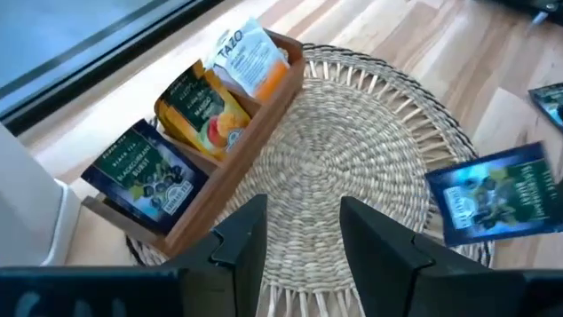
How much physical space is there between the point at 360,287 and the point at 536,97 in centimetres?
43.9

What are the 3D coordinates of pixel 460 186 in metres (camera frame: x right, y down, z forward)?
(0.141, 0.022, 0.223)

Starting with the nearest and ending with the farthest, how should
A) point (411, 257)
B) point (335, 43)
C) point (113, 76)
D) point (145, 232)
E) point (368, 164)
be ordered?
point (411, 257) < point (145, 232) < point (368, 164) < point (113, 76) < point (335, 43)

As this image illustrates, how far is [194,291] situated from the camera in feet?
0.121

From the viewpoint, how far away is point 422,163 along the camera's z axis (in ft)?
1.001

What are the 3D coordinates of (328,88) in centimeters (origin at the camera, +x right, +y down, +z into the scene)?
(5.8, -8.7, 35.7)

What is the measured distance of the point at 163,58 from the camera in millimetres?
375

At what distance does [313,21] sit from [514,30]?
1.098 ft

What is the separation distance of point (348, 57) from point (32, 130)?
38.4 centimetres

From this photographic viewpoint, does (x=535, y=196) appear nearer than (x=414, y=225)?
Yes

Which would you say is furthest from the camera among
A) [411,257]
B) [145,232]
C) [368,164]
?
[368,164]

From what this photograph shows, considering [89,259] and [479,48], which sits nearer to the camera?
[89,259]

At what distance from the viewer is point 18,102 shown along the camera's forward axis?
1.064 feet

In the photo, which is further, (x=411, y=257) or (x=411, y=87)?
(x=411, y=87)

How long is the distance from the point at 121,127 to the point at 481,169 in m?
0.345

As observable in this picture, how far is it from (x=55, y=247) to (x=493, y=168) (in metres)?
0.361

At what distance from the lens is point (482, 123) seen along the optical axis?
34.9 cm

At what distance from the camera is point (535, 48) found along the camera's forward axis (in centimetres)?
44.6

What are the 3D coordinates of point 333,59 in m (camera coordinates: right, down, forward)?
(0.070, -0.133, 0.389)

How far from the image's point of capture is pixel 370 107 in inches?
13.46

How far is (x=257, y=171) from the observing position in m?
0.289

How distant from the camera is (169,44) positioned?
1.283ft

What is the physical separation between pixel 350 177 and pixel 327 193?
31 millimetres
